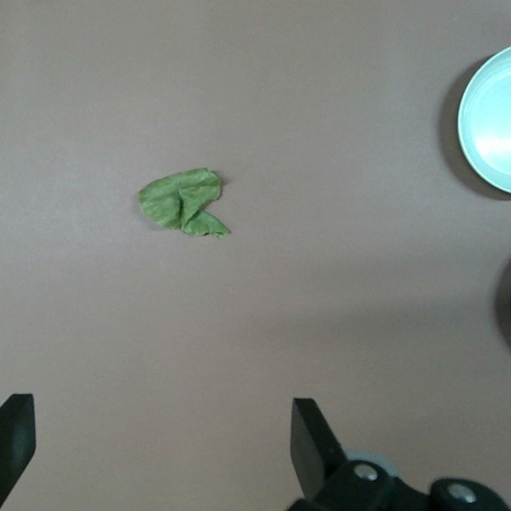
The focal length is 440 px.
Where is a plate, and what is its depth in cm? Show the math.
Position in the image: (504, 104)
Opposite edges: (503, 51), (503, 189)
Apparent size = 189 - 51 = 138 px
Real size ≈ 17.8 cm
Depth = focal length × real size / apparent size = 440 × 17.8 / 138 = 56.8 cm
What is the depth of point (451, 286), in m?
0.603
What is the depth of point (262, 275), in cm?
62.1
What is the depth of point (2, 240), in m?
0.645
